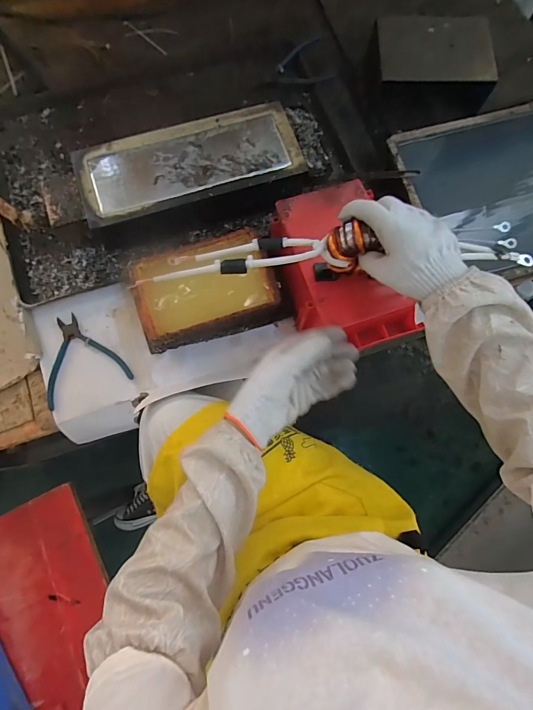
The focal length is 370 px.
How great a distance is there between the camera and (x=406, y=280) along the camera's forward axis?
0.380 metres

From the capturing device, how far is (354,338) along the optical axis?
507 millimetres

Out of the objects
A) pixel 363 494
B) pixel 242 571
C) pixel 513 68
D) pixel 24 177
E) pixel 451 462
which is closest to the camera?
pixel 242 571

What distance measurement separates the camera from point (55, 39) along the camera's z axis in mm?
732

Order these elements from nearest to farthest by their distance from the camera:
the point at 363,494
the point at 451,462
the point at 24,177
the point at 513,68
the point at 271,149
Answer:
the point at 363,494 → the point at 271,149 → the point at 24,177 → the point at 513,68 → the point at 451,462

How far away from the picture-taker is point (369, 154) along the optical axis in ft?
2.295

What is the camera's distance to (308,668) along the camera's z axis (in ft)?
0.707

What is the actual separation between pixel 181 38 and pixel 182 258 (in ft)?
1.969

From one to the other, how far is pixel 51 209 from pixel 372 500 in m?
0.633

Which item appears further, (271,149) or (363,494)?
(271,149)

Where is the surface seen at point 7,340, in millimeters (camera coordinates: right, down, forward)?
(-427, -23, 607)

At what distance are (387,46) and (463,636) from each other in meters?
0.847

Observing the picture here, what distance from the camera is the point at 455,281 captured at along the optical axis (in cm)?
35.5

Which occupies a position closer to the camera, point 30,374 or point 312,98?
point 30,374

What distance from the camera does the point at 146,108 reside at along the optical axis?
700 mm

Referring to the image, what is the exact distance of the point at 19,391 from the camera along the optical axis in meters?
0.587

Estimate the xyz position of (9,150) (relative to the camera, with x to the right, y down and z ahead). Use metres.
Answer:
(-0.460, -0.365, 0.658)

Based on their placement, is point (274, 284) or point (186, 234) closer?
point (274, 284)

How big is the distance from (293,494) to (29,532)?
435 millimetres

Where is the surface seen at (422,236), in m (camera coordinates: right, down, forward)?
(0.157, -0.119, 0.371)

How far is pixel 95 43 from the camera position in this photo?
2.413 ft

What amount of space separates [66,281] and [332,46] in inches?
29.04

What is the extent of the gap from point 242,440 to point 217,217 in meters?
0.412
